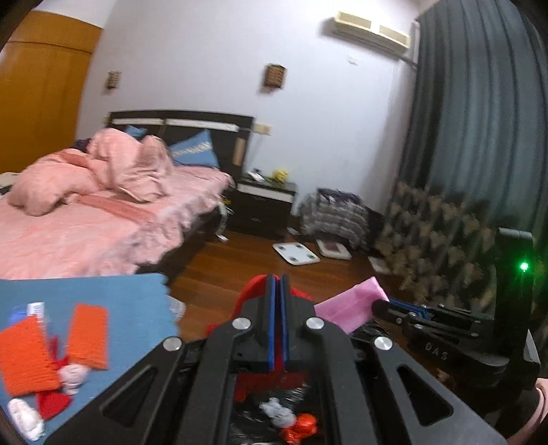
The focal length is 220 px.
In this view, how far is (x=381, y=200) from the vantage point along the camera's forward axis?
2.066 m

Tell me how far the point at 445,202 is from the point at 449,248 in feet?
0.980

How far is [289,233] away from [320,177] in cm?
61.8

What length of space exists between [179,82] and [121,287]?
2355 millimetres

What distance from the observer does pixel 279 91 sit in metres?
1.864

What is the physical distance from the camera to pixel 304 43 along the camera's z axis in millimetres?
1672

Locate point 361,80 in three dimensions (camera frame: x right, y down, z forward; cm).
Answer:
(86.5, -143.4, 174.8)

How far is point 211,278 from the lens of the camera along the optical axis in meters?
1.263

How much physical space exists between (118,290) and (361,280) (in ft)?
5.218

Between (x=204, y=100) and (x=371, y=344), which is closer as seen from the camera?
(x=371, y=344)

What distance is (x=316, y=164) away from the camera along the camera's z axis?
6.715 ft

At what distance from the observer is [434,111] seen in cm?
120.4

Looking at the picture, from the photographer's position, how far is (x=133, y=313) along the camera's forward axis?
0.312 m

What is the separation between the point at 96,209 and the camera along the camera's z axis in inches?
29.03

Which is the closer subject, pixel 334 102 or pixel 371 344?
pixel 371 344

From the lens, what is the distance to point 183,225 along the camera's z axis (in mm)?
1156

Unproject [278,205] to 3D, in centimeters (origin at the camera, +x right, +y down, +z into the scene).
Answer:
(3.4, -13.7, 181.6)

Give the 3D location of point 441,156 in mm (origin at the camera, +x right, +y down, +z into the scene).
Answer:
(1143, -466, 1139)

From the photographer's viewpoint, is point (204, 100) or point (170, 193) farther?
point (204, 100)

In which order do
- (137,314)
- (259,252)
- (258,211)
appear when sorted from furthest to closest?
(258,211), (259,252), (137,314)

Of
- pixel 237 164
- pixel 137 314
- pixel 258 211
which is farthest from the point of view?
pixel 237 164

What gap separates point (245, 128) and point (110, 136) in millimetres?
1276

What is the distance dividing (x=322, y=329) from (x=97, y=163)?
1370mm
